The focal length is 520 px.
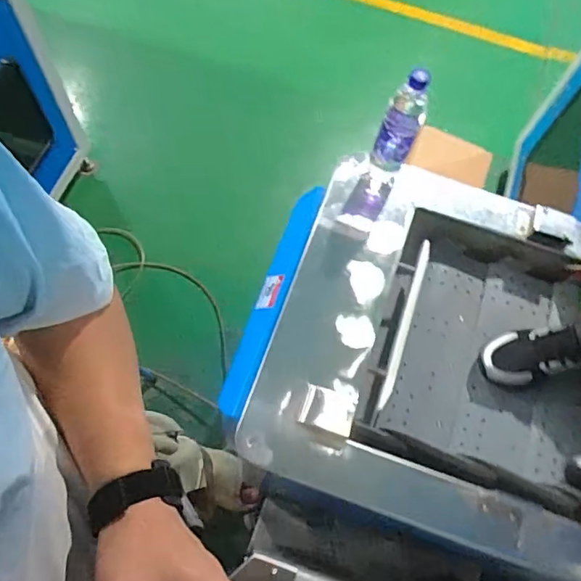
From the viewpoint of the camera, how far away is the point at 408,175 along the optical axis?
963mm

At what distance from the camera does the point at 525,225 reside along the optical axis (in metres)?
0.96

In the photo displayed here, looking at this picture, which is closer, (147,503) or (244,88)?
(147,503)

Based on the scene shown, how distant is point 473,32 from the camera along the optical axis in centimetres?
187.2

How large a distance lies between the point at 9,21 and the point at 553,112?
4.675 ft

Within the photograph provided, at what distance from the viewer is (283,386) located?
83.4 cm

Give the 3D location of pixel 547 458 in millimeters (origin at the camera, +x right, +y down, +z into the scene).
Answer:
(407, 267, 830)

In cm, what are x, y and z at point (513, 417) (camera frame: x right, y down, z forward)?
(37.5, 21.4, 88.0)

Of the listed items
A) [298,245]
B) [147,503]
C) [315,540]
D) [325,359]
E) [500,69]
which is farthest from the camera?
[500,69]

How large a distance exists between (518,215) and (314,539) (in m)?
0.86

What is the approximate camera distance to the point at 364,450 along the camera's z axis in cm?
78.8

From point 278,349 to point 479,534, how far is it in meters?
0.41

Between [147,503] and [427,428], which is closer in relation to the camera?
[147,503]

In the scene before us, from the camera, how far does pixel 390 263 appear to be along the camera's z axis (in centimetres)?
90.7

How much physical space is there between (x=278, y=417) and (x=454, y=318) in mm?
392

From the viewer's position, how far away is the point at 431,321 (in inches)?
38.31

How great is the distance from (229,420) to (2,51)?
1.06 meters

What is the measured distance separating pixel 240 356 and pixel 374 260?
0.29 m

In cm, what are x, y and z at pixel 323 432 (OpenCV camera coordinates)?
(4.9, 21.5, 78.5)

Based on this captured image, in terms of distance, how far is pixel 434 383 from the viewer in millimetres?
915

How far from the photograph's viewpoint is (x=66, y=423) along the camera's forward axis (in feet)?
1.26

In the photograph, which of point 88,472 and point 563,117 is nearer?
point 88,472

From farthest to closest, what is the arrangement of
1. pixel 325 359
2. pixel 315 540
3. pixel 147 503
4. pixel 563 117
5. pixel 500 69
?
pixel 500 69
pixel 563 117
pixel 315 540
pixel 325 359
pixel 147 503
